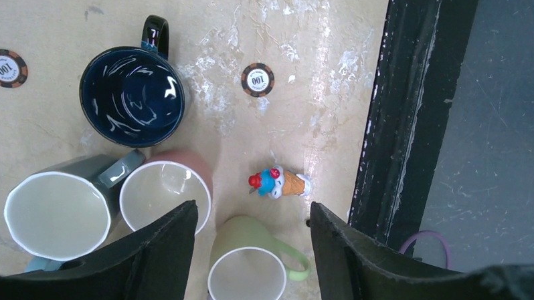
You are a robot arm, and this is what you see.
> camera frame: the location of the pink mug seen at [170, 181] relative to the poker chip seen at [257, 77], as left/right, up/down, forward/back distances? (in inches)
left: 4.3, down: 4.9, forward: 0.7
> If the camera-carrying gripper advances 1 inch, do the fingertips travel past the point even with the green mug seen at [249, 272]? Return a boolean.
False
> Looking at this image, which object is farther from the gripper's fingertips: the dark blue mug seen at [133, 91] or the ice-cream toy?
dark blue mug
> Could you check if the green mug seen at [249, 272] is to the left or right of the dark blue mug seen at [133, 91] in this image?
right
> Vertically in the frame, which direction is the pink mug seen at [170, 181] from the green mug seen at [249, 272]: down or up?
up
